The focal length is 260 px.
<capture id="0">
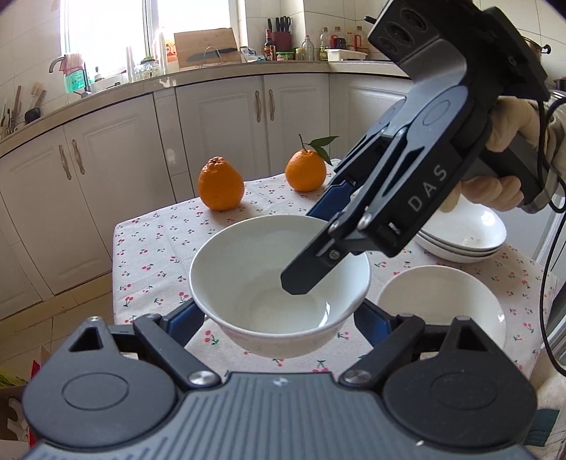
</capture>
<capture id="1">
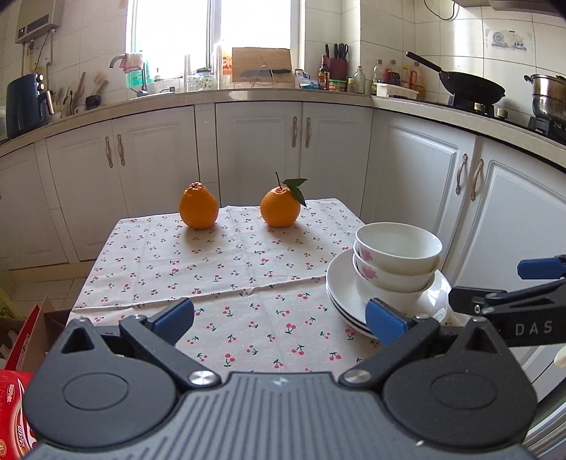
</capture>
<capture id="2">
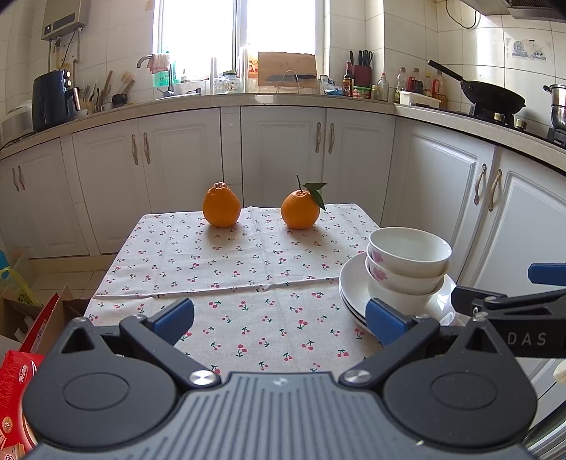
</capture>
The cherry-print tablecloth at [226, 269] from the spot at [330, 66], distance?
154.3 centimeters

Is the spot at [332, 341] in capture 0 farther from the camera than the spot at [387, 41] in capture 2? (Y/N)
N

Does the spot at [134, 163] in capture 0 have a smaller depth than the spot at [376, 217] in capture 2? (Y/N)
Y

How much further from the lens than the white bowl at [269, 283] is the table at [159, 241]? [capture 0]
19.7 centimeters

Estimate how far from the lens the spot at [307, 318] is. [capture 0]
17.4 centimeters

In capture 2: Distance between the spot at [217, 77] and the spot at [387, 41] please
102.6 centimeters

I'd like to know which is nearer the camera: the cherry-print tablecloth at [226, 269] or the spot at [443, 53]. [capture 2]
The cherry-print tablecloth at [226, 269]

